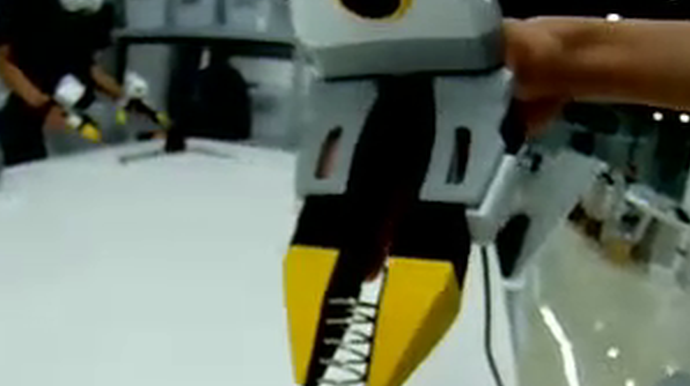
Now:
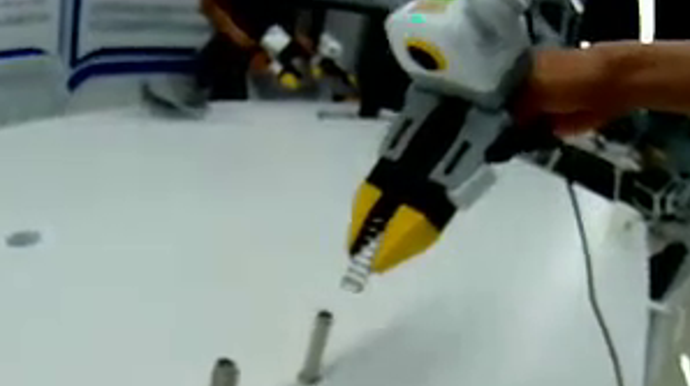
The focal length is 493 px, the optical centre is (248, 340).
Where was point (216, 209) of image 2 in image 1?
[4, 303]
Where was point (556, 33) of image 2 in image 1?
hidden
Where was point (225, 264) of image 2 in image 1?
[13, 376]
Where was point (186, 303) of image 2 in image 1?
out of view
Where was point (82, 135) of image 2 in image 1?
out of view
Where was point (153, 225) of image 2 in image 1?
out of view
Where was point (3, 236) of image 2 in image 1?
out of view
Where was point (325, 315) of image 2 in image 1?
out of view
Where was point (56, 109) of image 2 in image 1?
out of view
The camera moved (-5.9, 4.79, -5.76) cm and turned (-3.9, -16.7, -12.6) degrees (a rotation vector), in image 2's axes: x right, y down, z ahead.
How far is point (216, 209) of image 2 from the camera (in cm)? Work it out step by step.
In image 1: (4, 303)
Lens distortion: too large to triangulate
Depth ≈ 60.9 cm
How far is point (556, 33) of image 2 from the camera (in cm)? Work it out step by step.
In image 1: hidden, so can't triangulate
Depth ≈ 236.8 cm
